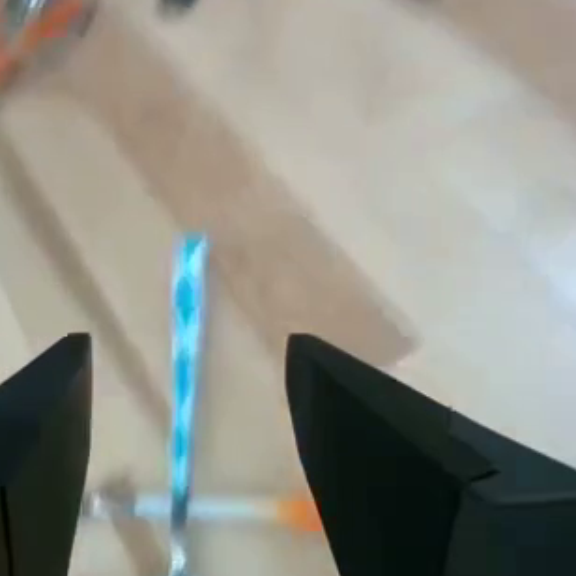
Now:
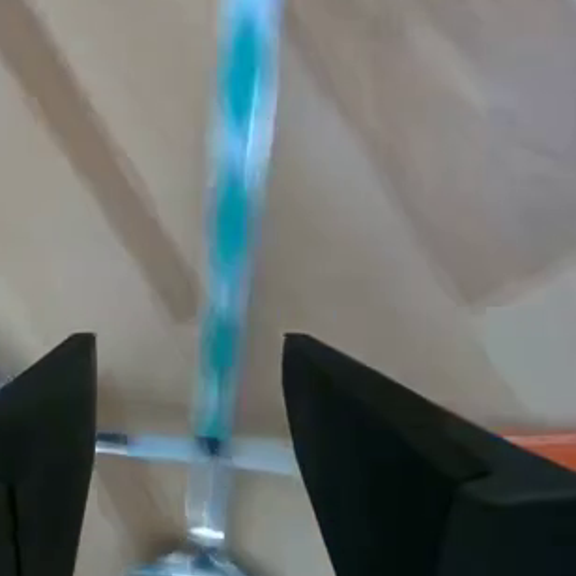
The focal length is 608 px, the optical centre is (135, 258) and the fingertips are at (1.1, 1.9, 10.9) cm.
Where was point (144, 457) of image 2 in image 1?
[147, 516]
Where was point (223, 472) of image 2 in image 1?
[190, 522]
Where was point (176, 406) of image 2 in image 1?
[161, 482]
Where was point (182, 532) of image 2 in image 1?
[169, 564]
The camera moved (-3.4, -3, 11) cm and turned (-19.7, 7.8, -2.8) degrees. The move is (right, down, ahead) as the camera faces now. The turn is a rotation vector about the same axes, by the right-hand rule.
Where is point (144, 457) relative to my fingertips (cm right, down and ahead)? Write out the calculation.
Same point in image 1: (147, 516)
Lens distortion: small
With the camera's turn undone = (147, 516) rotated by (19.7, -7.8, 2.8) degrees = (59, 292)
Disparity in y = 292 - 457 = -165 px
Pixels from centre = 292 - 258 = 34 px
Depth = (focal length · move down - pixels from centre · move ahead) / disparity = (608 · (-3) - 34 · 11) / (-165) = (-1824 - 374) / (-165) = -2198 / (-165) = 13.3 cm
Right of the camera = (x - centre x) · depth / focal length = (144 - 135) · 13.3 / 608 = 0.2 cm
Down from the camera = (y - centre y) · depth / focal length = (457 - 258) · 13.3 / 608 = 4.4 cm
From the fingertips = (right, down, depth) - fingertips = (0.2, 4.4, 13.3) - (1.1, 1.9, 10.9) = (-0.9, 2.5, 2.4) cm
Would the fingertips close on that exact spot? no
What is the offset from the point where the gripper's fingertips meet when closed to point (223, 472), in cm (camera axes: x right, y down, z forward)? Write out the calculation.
Same point in image 1: (190, 522)
Lens distortion: small
With the camera's turn undone = (190, 522) rotated by (19.7, -7.8, 2.8) degrees = (98, 298)
Disparity in y = 298 - 472 = -174 px
Pixels from centre = 298 - 258 = 40 px
Depth = (focal length · move down - pixels from centre · move ahead) / disparity = (608 · (-3) - 40 · 11) / (-174) = (-1824 - 440) / (-174) = -2264 / (-174) = 13.0 cm
Right of the camera = (x - centre x) · depth / focal length = (223 - 135) · 13.0 / 608 = 1.9 cm
Down from the camera = (y - centre y) · depth / focal length = (472 - 258) · 13.0 / 608 = 4.6 cm
From the fingertips = (right, down, depth) - fingertips = (1.9, 4.6, 13.0) - (1.1, 1.9, 10.9) = (0.8, 2.7, 2.1) cm
Would the fingertips close on that exact spot? no
